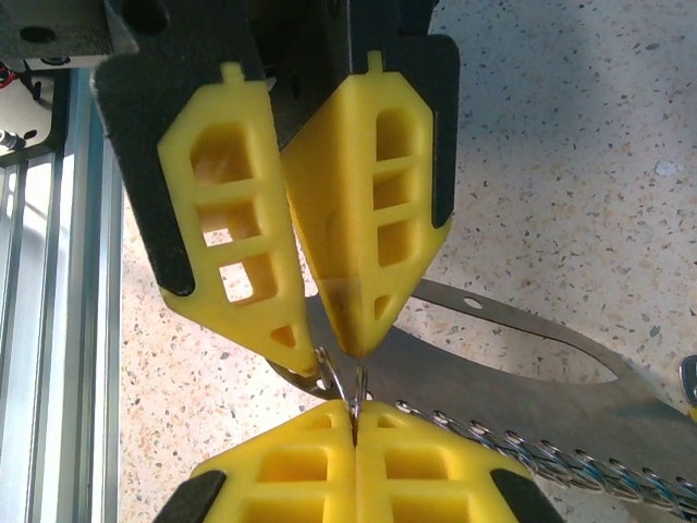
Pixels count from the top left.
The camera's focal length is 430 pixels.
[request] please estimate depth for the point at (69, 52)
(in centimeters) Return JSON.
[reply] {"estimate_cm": 8.2}
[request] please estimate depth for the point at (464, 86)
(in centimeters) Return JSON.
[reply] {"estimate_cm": 22.1}
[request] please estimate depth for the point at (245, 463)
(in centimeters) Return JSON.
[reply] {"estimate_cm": 6.6}
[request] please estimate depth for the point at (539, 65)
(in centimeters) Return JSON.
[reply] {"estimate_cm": 21.4}
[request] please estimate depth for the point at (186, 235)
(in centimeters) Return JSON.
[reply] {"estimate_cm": 7.3}
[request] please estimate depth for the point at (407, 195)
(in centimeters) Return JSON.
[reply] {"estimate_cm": 9.4}
